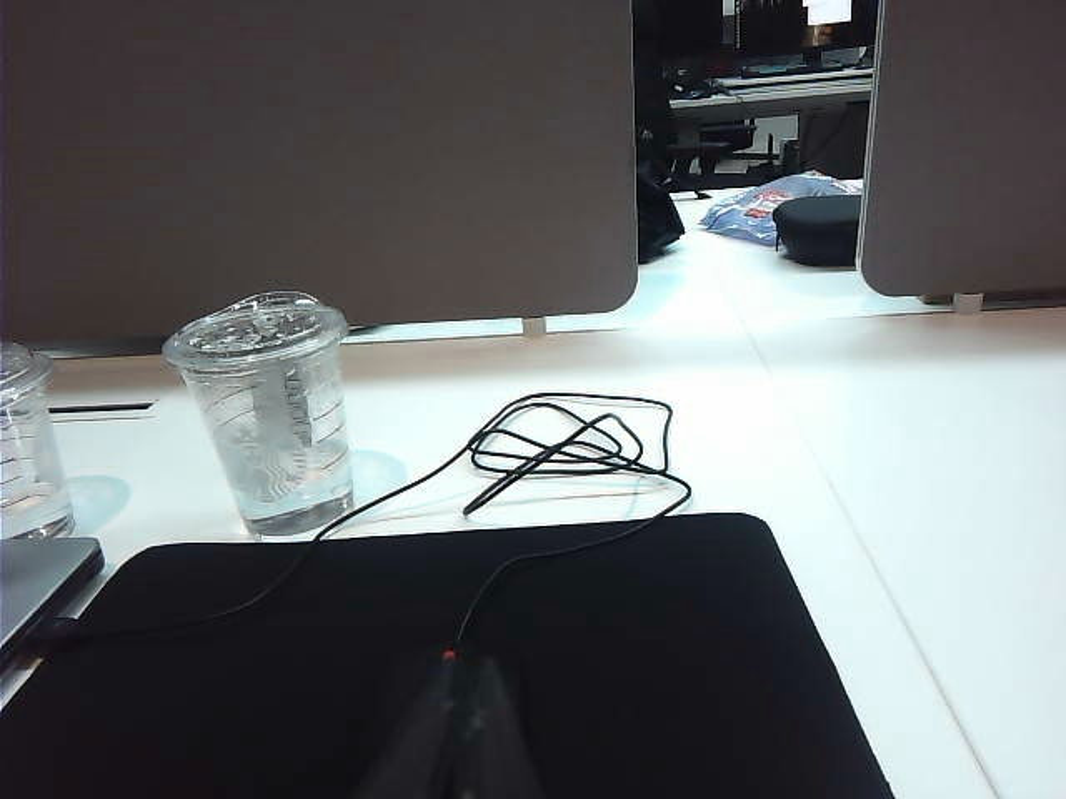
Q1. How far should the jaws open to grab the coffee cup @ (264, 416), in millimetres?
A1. around 76 mm

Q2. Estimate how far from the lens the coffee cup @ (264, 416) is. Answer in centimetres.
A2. around 40.0 cm

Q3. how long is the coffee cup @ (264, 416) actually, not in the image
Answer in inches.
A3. around 5.4 in

